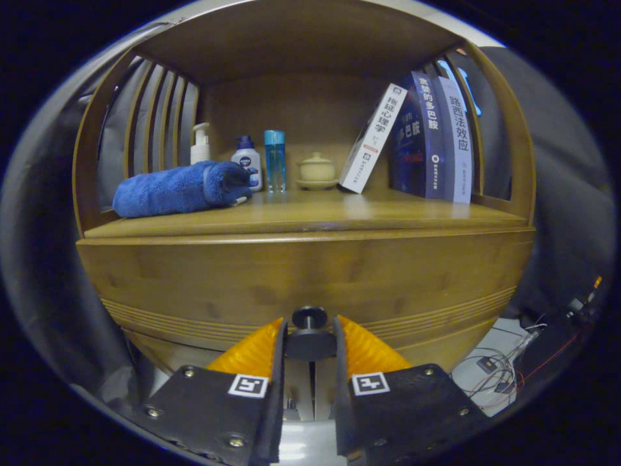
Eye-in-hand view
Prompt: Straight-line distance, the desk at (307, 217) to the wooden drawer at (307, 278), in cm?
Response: 5.3 cm

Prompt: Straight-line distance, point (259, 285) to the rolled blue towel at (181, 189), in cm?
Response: 15.1 cm

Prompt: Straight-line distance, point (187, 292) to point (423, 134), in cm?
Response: 38.0 cm

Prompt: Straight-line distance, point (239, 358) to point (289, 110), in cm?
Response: 54.2 cm

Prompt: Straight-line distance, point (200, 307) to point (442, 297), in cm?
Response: 21.6 cm

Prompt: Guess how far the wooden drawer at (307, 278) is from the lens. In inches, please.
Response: 5.8 in

